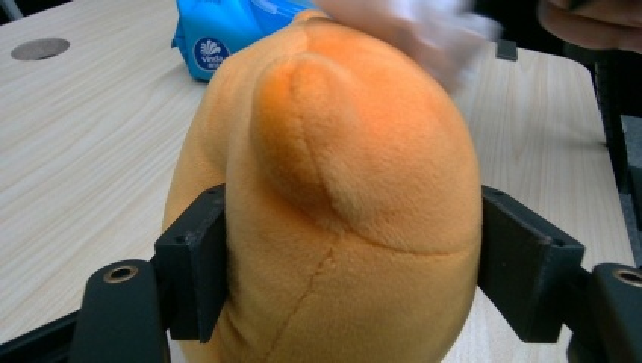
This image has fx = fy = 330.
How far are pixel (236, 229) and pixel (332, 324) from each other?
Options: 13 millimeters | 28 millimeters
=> 28 millimeters
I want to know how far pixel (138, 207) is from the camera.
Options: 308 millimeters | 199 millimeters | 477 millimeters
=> 199 millimeters
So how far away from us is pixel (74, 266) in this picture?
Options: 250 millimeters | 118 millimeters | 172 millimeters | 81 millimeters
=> 172 millimeters
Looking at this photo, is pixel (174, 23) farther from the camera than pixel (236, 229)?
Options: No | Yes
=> Yes
